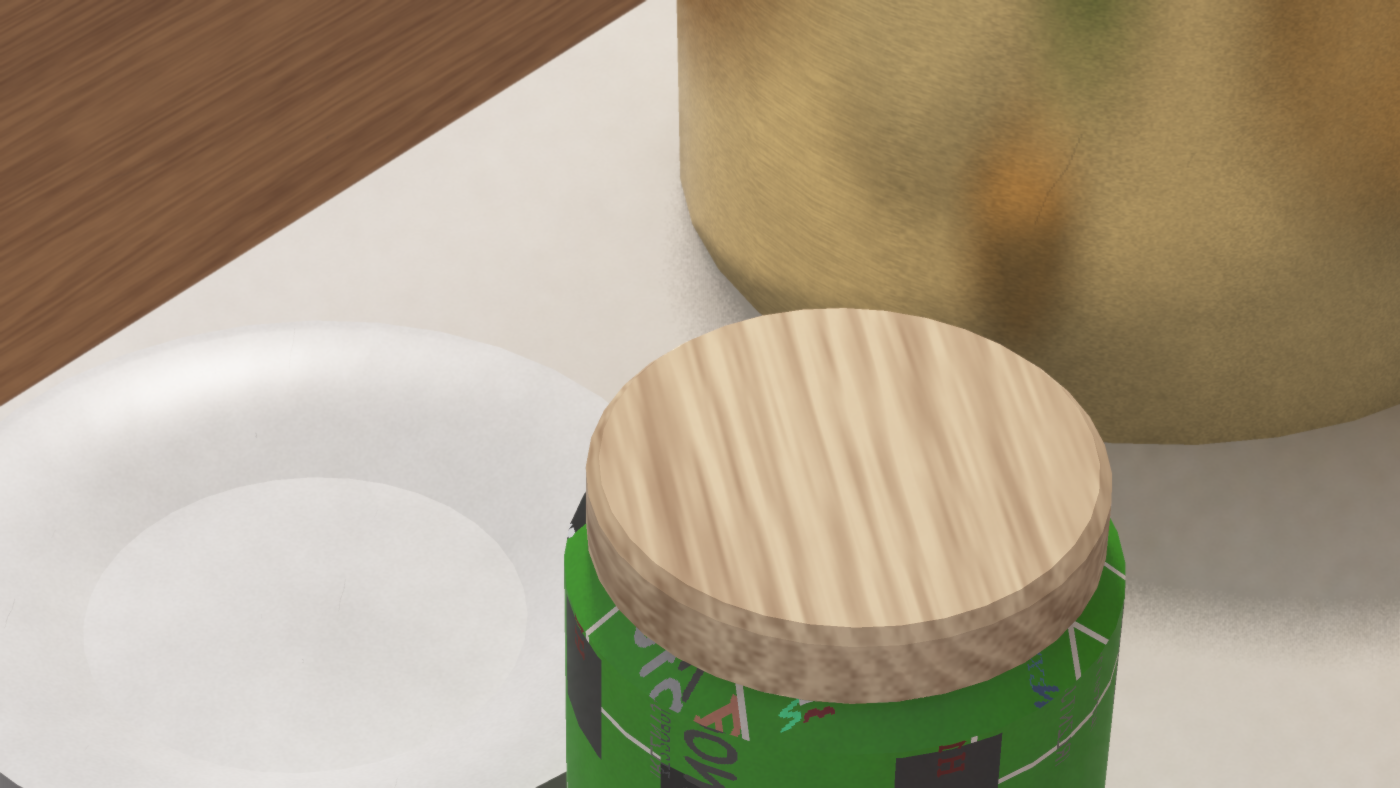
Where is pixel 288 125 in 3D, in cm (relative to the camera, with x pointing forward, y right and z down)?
(232.6, -24.0, -15.6)

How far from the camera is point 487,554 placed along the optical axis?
0.76 meters

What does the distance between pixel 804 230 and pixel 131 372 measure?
0.14m

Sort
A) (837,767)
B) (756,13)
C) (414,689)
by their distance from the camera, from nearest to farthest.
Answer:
1. (837,767)
2. (414,689)
3. (756,13)

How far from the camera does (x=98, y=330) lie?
217.1cm

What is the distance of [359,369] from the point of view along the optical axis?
792 millimetres

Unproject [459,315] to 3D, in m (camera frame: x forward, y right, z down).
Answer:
(0.829, -0.050, -0.016)

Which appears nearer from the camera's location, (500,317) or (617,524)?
(617,524)

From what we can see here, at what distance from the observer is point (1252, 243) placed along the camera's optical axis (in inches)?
30.21

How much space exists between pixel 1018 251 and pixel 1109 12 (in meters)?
0.06

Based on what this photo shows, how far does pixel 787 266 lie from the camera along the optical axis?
0.81 m

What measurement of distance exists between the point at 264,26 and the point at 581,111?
1546mm

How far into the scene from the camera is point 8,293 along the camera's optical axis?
7.206 feet

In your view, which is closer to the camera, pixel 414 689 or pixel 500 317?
pixel 414 689

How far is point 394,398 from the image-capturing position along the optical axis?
2.585ft

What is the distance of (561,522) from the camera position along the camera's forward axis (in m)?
0.76

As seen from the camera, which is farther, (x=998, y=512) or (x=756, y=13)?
(x=756, y=13)

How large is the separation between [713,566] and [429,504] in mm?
198

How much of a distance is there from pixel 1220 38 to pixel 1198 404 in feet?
0.29

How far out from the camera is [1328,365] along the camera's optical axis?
31.22 inches

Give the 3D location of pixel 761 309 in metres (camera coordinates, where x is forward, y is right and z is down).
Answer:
(0.830, 0.013, -0.018)

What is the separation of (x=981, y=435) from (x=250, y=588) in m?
0.20

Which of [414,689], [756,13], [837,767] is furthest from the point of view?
[756,13]
